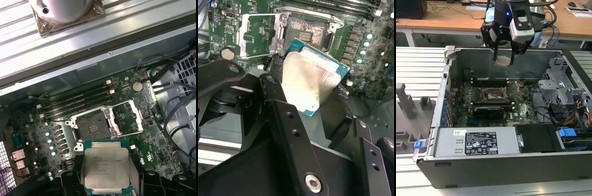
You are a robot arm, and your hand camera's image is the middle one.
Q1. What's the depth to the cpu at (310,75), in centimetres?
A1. 14.4 cm

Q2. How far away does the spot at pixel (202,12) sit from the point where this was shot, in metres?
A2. 0.300 m

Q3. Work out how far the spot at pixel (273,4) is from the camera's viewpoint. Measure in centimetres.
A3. 28.2 cm

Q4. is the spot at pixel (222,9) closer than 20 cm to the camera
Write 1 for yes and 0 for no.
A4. 0

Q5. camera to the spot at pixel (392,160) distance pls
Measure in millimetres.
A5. 104 mm

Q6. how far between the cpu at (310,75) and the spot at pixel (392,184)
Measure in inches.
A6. 3.2 in

